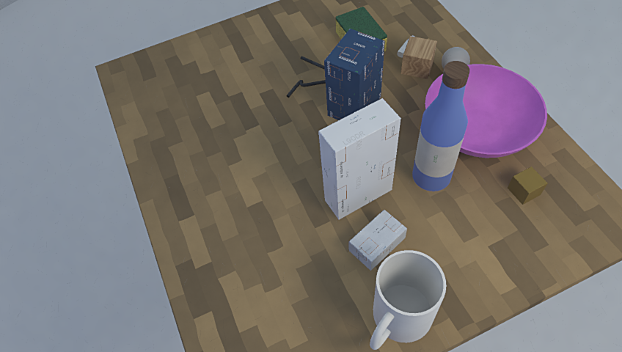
the depth at the surface at [380, 52]? Answer: 0.784 m
For this image, is the camera closer to the surface at [313, 158] or not, when compared with the mug at [408, 293]? Answer: no
the camera and the box at [377, 239] more than 1.6 m apart? Answer: no
For this photo, is the surface at [485, 7] or the surface at [473, 125] closer to the camera? Answer: the surface at [473, 125]
Please verify whether the lens is less than 1 m from the surface at [395, 291]. Answer: yes
For this image, determine the depth of the surface at [379, 160]. Answer: 0.691 m
